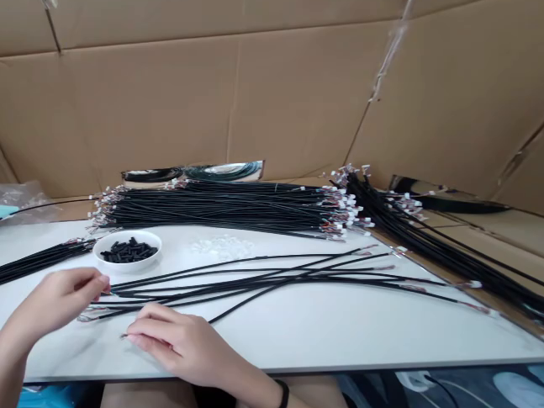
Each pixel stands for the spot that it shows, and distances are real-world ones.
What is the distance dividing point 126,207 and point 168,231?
0.421ft

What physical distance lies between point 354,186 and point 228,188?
268 mm

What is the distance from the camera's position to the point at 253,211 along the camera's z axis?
59.9 centimetres

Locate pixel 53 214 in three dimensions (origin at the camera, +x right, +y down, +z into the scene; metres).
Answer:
(-0.501, 0.026, 0.504)

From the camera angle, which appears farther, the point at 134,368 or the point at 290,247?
the point at 290,247

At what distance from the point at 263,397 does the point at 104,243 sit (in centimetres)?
35.8

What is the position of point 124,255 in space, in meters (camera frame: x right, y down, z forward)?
(-0.241, 0.117, 0.404)

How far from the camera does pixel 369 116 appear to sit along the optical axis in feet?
2.76

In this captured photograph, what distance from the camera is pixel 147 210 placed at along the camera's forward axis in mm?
548

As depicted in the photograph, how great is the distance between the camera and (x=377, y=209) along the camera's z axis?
26.20 inches

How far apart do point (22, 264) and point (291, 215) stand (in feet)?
1.72

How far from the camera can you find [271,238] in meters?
0.55

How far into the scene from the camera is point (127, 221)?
525 mm

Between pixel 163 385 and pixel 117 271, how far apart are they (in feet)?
0.71

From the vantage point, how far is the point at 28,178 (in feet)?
1.77

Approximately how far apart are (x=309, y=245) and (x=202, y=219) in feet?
0.69

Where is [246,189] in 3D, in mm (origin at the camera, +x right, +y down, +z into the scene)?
(-62, -49, 719)

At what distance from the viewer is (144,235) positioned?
44.2cm

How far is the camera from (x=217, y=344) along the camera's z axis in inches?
9.97
